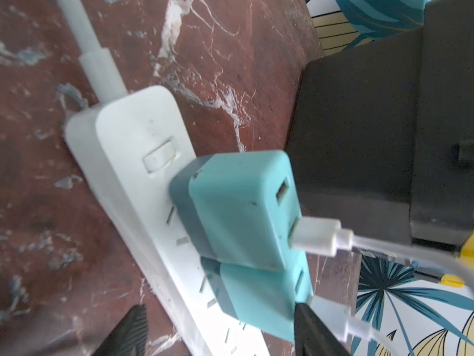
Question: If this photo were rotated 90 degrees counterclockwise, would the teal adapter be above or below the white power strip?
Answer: above

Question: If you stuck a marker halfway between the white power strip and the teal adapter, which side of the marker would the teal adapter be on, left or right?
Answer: right

